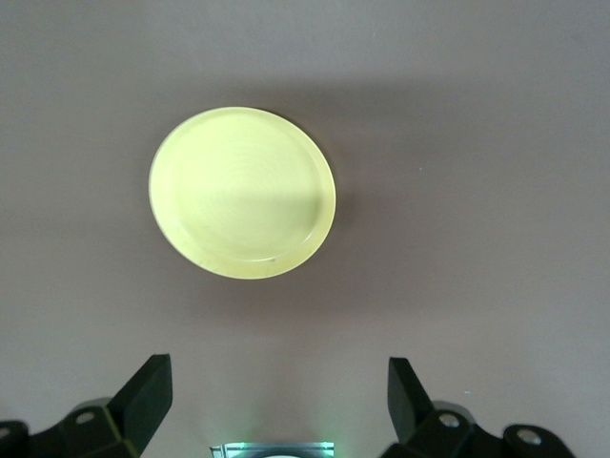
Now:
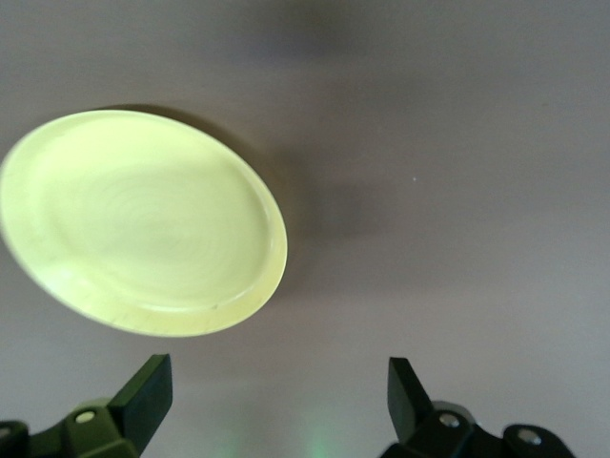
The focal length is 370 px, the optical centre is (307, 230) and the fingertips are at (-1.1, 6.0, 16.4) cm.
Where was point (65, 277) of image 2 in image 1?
[174, 226]
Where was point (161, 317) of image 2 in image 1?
[234, 264]
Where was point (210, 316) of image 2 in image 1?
[269, 266]
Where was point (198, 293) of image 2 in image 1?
[263, 248]
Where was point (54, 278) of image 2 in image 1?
[168, 225]
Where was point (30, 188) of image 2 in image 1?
[172, 157]
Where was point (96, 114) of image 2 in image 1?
[232, 109]
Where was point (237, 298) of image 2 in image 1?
[291, 251]
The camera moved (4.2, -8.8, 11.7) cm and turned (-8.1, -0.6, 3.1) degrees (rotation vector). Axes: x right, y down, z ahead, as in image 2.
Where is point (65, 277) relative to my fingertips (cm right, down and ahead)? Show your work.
Match in image 1: (174, 226)
Lens distortion: small
Corrected for the turn = (174, 226) rotated by (8.1, 0.6, -3.1) degrees = (176, 181)
Shift in x = 176 − 65 = 111 px
Pixels from centre = 176 − 307 = -131 px
Depth = (focal length × move right − pixels from centre × move ahead) / shift = (370 × 4.2 − (-131) × 11.7) / 111 = (1554 − (-1532.7)) / 111 = 3086.7 / 111 = 27.8 cm
Right of the camera ≈ -18.4 cm
Down from the camera ≈ 3.5 cm
From the fingertips = (right, down, depth) − fingertips = (-18.4, 3.5, 27.8) − (-1.1, 6.0, 16.4) = (-17.3, -2.5, 11.4) cm
Is that point where the fingertips would close? no
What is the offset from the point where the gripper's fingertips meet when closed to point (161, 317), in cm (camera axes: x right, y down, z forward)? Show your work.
Match in image 1: (234, 264)
Lens distortion: small
Corrected for the turn = (234, 264) rotated by (8.1, 0.6, -3.1) degrees = (239, 215)
Shift in y = 215 − 317 = -102 px
Pixels from centre = 215 − 230 = -15 px
Depth = (focal length × move down − pixels from centre × move ahead) / shift = (370 × (-8.8) − (-15) × 11.7) / (-102) = (-3256 − (-175.5)) / (-102) = -3080.5 / (-102) = 30.2 cm
Right of the camera = (x − centre x) × depth / focal length = (161 − 307) × 30.2 / 370 = -11.9 cm
Down from the camera = (y − centre y) × depth / focal length = (317 − 230) × 30.2 / 370 = 7.1 cm
From the fingertips = (right, down, depth) − fingertips = (-11.9, 7.1, 30.2) − (-1.1, 6.0, 16.4) = (-10.8, 1.1, 13.8) cm
Is that point where the fingertips would close? no
